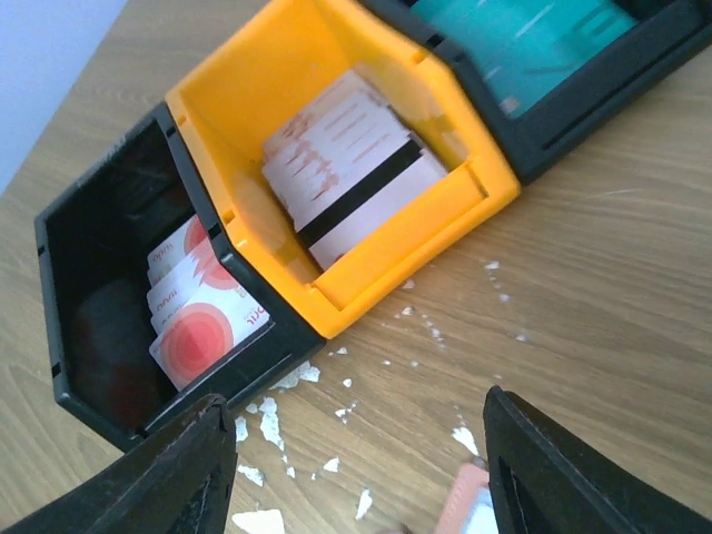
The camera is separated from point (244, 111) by 290 millimeters.
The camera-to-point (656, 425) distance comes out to 174 millimeters.
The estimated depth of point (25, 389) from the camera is 355 millimeters.
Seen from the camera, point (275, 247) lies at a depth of 214 millimeters.
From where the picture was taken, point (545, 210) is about 225 millimeters away.
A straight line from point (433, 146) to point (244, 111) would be 131 millimeters long.
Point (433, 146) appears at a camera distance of 247 millimeters.
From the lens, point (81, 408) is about 214 millimeters away.
